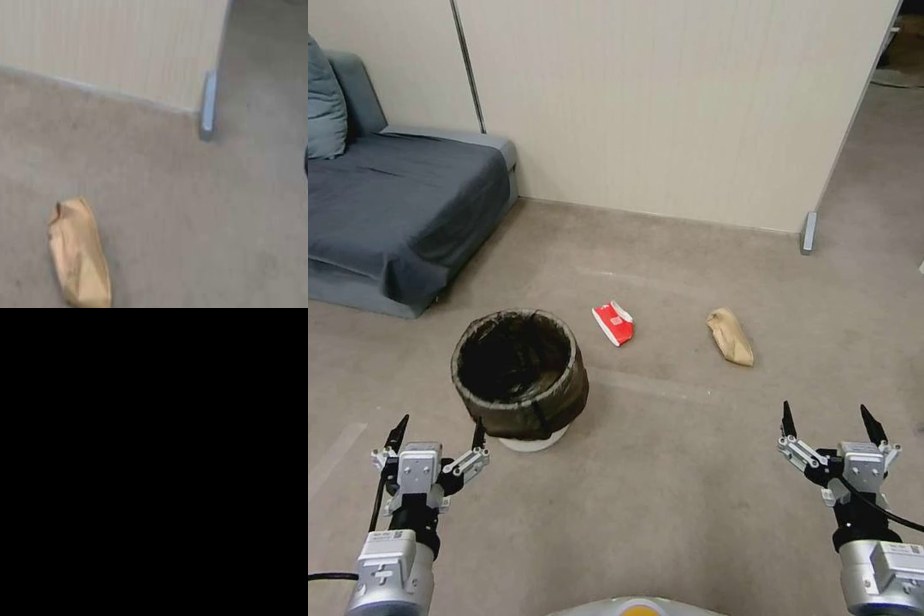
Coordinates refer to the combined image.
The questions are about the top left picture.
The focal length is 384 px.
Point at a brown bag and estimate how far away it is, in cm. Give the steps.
Location: (79, 266)
Edge pixels: (54, 267), (104, 254)
Size in pixels = sqrt((104 - 54)^2 + (267 - 254)^2) = 52 px
Real size ≈ 8.3 cm
Distance = focal length * real size / size in pixels = 384 * 8.3 / 52 = 61.3 cm
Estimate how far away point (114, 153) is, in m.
0.97
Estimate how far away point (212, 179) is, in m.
0.95
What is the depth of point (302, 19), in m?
2.73
